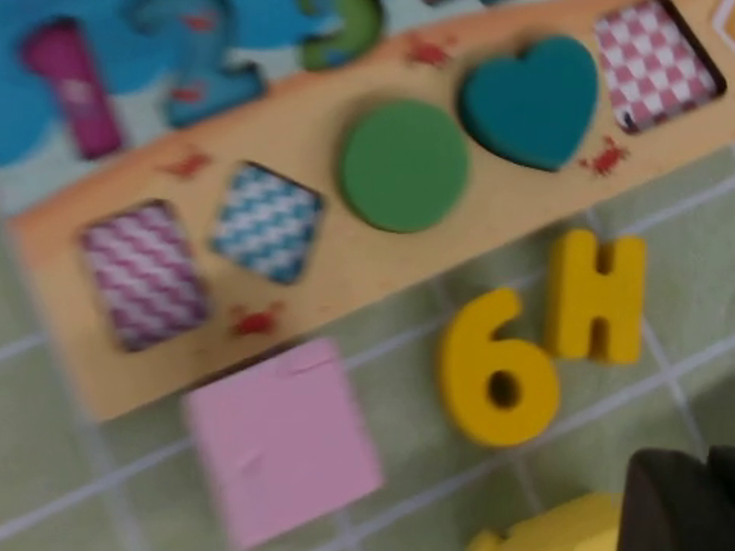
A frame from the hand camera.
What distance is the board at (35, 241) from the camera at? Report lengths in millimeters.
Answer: 245 mm.
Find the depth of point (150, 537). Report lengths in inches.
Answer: 9.5 in.
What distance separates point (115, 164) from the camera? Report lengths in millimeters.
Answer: 253 mm.
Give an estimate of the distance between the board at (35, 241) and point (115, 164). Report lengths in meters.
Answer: 0.029 m.
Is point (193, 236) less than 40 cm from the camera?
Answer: Yes.
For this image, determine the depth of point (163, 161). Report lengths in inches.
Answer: 10.0 in.
